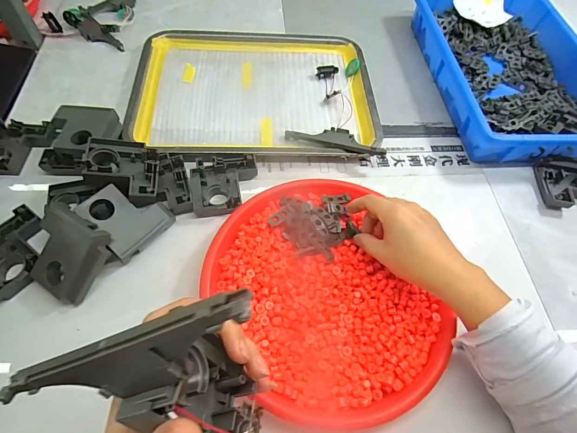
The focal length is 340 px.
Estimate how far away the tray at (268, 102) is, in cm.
52.6
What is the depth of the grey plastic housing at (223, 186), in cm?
42.9
